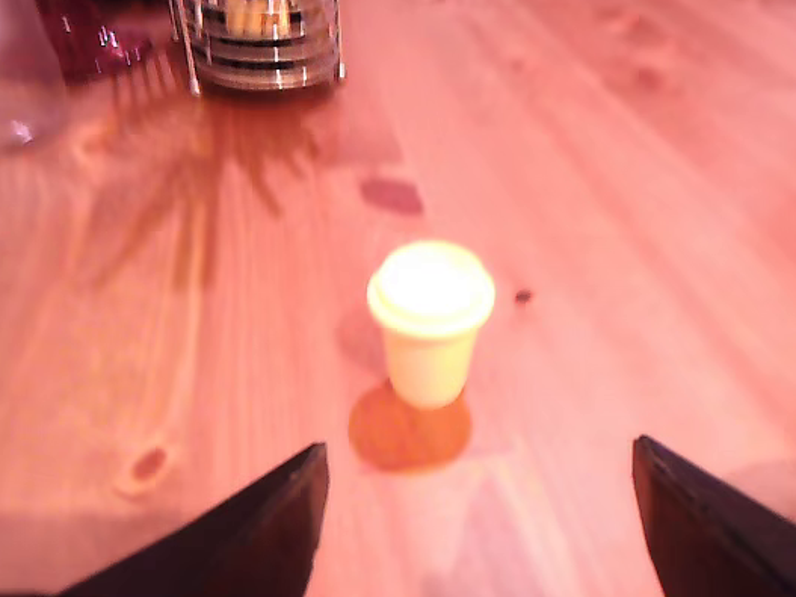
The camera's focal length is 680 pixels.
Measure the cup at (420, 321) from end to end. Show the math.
Actual span ≈ 4.9 cm
Opposite edges: (395, 392), (449, 244)
Span in the image = √((449 − 395)² + (392 − 244)²) = 158 px
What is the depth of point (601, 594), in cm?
17.0
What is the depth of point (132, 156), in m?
0.332
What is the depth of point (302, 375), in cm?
22.4
